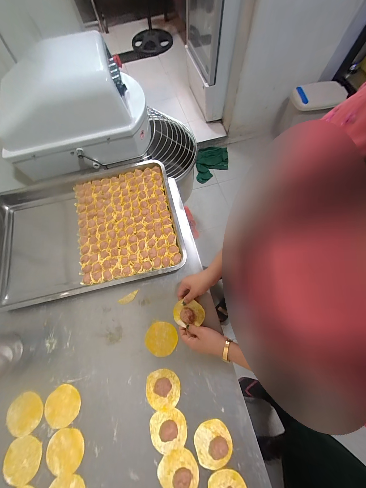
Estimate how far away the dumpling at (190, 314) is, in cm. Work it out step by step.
Edges: (173, 313), (205, 313)
Physical size ≈ 8.4 cm
Size in pixels = 205 - 173 = 32 px
Focal length ≈ 180 px
Depth = focal length × physical size / size in pixels = 180 × 8.4 / 32 = 47.2 cm
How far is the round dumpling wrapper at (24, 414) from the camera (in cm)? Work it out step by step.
Edges: (25, 392), (25, 435)
Physical size ≈ 10.4 cm
Size in pixels = 435 - 392 = 43 px
Depth = focal length × physical size / size in pixels = 180 × 10.4 / 43 = 43.5 cm
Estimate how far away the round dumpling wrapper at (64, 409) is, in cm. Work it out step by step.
Edges: (63, 384), (63, 428)
Physical size ≈ 10.6 cm
Size in pixels = 428 - 384 = 44 px
Depth = focal length × physical size / size in pixels = 180 × 10.6 / 44 = 43.4 cm
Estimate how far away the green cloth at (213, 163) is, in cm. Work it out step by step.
Edges: (203, 148), (203, 183)
Physical size ≈ 32.5 cm
Size in pixels = 183 - 148 = 35 px
Depth = focal length × physical size / size in pixels = 180 × 32.5 / 35 = 167.1 cm
